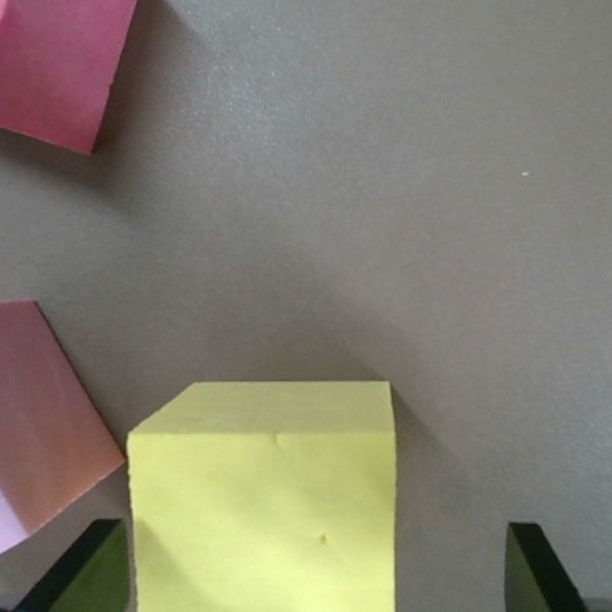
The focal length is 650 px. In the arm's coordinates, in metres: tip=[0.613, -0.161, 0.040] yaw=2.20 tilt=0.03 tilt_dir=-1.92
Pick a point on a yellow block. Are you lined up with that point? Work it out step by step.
Yellow block: pixel (264, 528)
Spot straight below the gripper: (316, 558)
Error right in the picture: about -0.011 m
Error up in the picture: about 0.014 m
Picture right, in the arm's axes = (cos(yaw), sin(yaw)) = (cos(2.20), sin(2.20)) = (-0.589, 0.808)
Picture up, in the arm's axes = (-sin(yaw), cos(yaw)) = (-0.808, -0.589)
Move = error right * picture right + error up * picture up = -0.011 * (-0.589, 0.808) + 0.014 * (-0.808, -0.589) = (-0.005, -0.017) m
Goal = tip + move = (0.613, -0.161) + (-0.005, -0.017) = (0.608, -0.178) m
Length of the move = sqrt((-0.005)^2 + (-0.017)^2) = 0.018 m
Lined up (within 0.02 m)? 0.018 < 0.02, so yes
